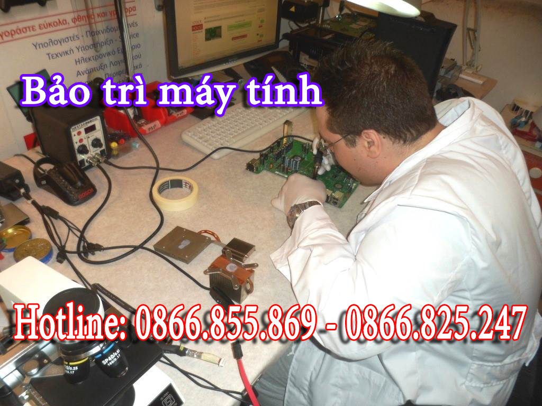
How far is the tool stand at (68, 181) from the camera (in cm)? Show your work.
Endpoints: (35, 162), (93, 197)
Physical size ~ 14.7 cm
Apparent size = sqrt((93 - 35)**2 + (197 - 162)**2) = 68 px
Focal length ~ 410 px
Depth = focal length * physical size / apparent size = 410 * 14.7 / 68 = 88.6 cm
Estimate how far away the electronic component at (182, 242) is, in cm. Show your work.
Endpoints: (153, 247), (212, 240)
Physical size ~ 11.4 cm
Apparent size = sqrt((212 - 153)**2 + (247 - 240)**2) = 59 px
Depth = focal length * physical size / apparent size = 410 * 11.4 / 59 = 79.2 cm
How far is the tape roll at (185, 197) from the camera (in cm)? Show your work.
Endpoints: (152, 193), (198, 193)
Physical size ~ 10.1 cm
Apparent size = 198 - 152 = 46 px
Depth = focal length * physical size / apparent size = 410 * 10.1 / 46 = 90.0 cm
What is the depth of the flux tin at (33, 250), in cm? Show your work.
Endpoints: (13, 251), (53, 253)
Physical size ~ 7.1 cm
Apparent size = sqrt((53 - 13)**2 + (253 - 251)**2) = 40 px
Depth = focal length * physical size / apparent size = 410 * 7.1 / 40 = 72.8 cm
